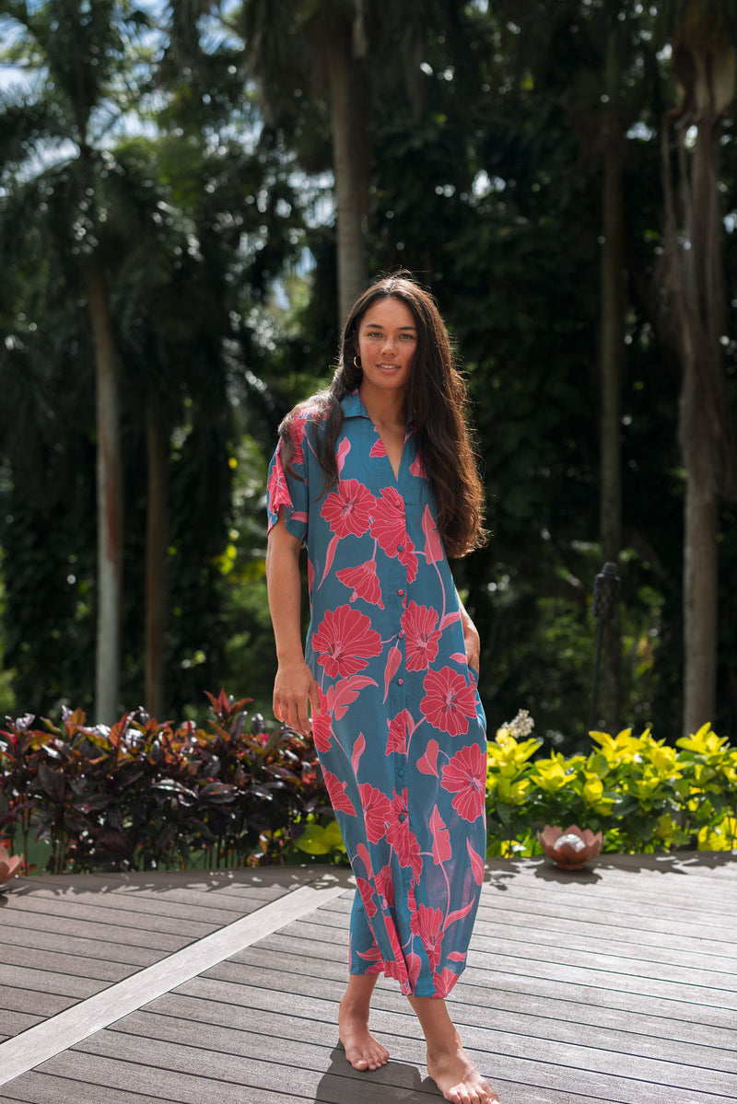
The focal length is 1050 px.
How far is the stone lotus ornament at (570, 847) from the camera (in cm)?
337.7
